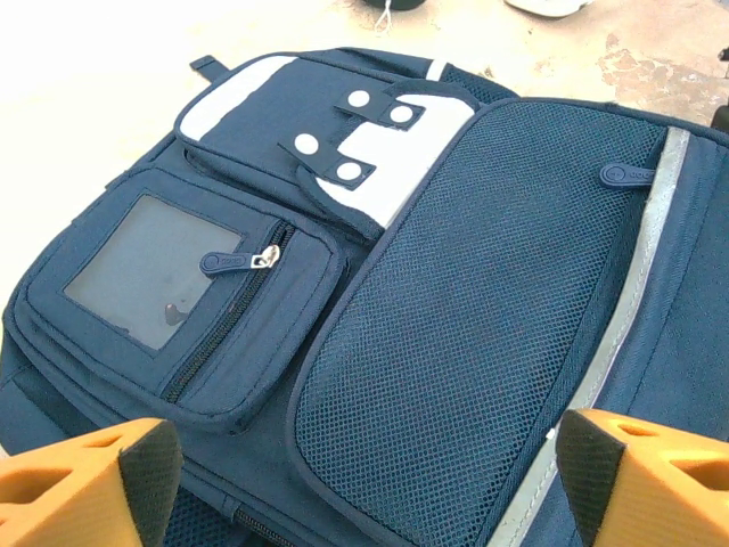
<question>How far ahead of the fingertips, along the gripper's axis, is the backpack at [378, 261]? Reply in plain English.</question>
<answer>For the fingertips to be even with the backpack, the arm must advance 12.6 cm.</answer>
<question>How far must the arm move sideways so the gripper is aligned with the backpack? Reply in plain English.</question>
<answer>Laterally, the backpack lies away from the gripper tips by 0.5 cm right.</answer>
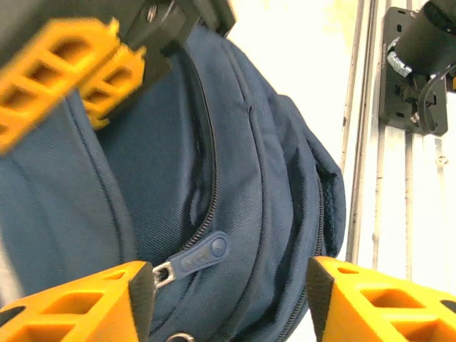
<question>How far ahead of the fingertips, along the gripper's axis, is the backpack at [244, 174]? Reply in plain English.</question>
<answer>For the fingertips to be even with the backpack, the arm must advance 6.6 cm.</answer>
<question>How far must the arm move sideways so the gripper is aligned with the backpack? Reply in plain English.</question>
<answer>Laterally, the backpack lies away from the gripper tips by 0.7 cm right.</answer>
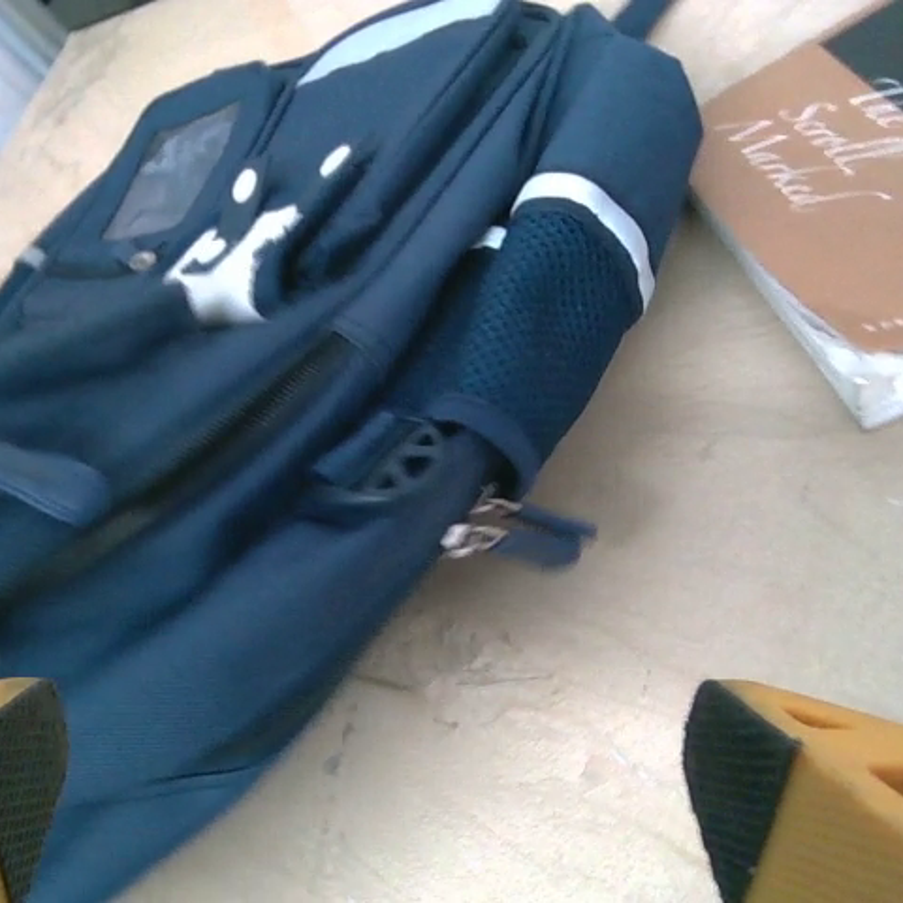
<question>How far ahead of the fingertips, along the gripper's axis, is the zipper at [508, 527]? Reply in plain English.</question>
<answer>For the fingertips to be even with the zipper at [508, 527], the arm must advance 11.0 cm.</answer>
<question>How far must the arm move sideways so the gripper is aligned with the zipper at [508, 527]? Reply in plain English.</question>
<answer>Laterally, the zipper at [508, 527] lies away from the gripper tips by 3.6 cm right.</answer>
